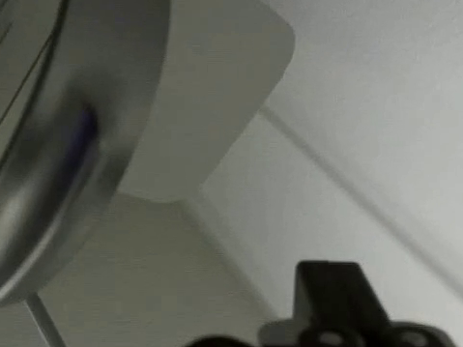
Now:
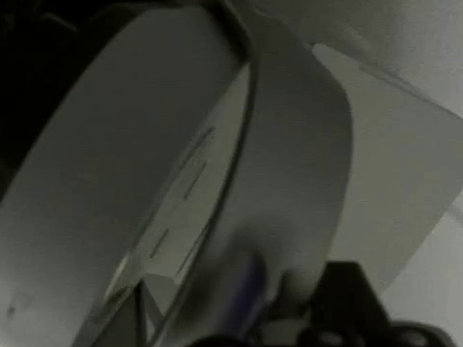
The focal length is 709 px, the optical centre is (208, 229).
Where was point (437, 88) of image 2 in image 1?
[281, 11]
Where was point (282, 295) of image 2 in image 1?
moved
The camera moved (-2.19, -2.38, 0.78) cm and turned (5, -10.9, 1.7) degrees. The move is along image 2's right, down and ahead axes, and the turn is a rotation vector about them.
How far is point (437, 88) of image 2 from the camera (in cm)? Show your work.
Same point in image 1: (281, 11)
Lens distortion: small
With the camera's turn undone = (281, 11) rotated by (-5, 10.9, -1.7) degrees = (413, 66)
Disparity in x = 413 − 437 = -24 px
Pixels from centre = 413 − 208 = 205 px
Depth = (focal length × move right − pixels from centre × move ahead) ÷ disparity = (709 × (-2.19) − 205 × 0.78) ÷ (-24) = (-1552.71 − 159.9) ÷ (-24) = -1712.61 ÷ (-24) = 71.4 cm
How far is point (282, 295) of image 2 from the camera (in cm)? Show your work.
Same point in image 1: it moved, so can't triangulate
Depth by eye ≈ 15.4 cm
